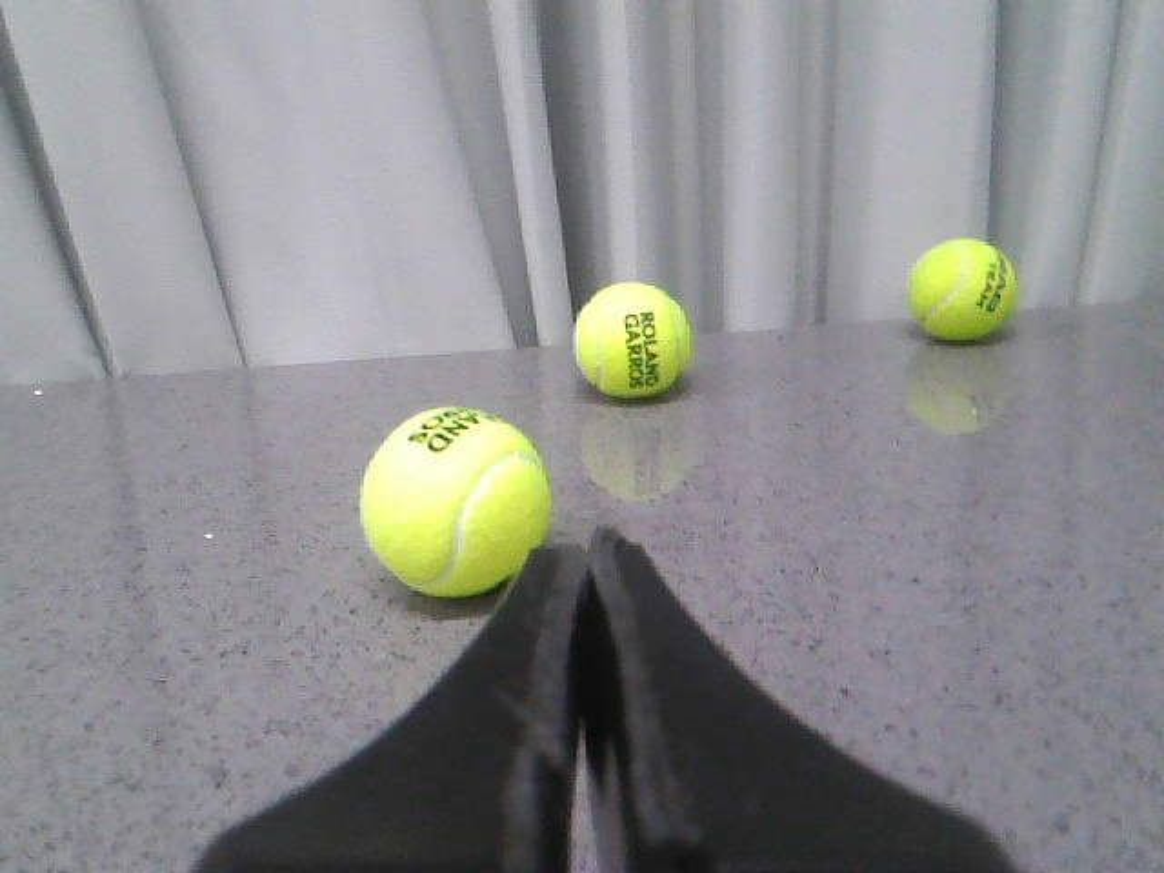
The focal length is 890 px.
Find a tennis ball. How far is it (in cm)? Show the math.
Pixel: (455, 491)
Opposite edges: (398, 575), (512, 426)
Size in pixels = sqrt((512 - 398)^2 + (575 - 426)^2) = 188 px
Physical size: about 6.5 cm
Depth = focal length * physical size / size in pixels = 890 * 6.5 / 188 = 30.8 cm
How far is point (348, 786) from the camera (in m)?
0.064
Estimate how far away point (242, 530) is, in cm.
40.1
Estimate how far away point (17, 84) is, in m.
0.591
